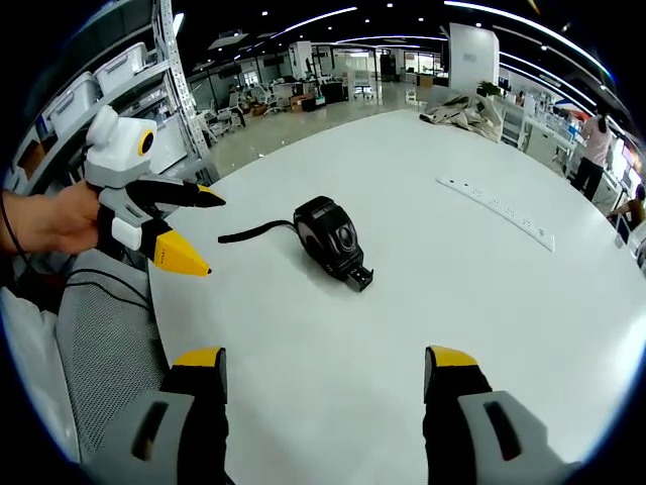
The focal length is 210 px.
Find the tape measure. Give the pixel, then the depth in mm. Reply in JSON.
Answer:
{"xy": [329, 234], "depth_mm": 220}

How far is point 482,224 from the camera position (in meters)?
0.295

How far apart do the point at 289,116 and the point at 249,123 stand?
952mm

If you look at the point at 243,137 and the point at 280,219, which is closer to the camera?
the point at 280,219

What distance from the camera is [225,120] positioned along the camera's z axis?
11.874 ft

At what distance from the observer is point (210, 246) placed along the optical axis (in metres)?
0.342

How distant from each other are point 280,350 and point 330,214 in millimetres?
159

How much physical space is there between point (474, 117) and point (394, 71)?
235.43 inches

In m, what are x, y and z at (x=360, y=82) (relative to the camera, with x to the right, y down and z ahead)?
(0.850, -4.178, 4.099)

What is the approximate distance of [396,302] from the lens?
9.26 inches

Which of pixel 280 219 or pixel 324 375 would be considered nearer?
pixel 324 375

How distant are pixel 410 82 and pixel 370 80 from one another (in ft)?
4.108

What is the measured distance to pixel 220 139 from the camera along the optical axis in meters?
3.537

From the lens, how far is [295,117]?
11.682 ft

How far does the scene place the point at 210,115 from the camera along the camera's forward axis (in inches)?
145.73

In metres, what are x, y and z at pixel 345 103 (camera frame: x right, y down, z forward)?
(0.431, -3.340, 4.062)

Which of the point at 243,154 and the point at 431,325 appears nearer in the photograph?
the point at 431,325

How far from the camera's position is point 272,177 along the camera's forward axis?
0.471 meters
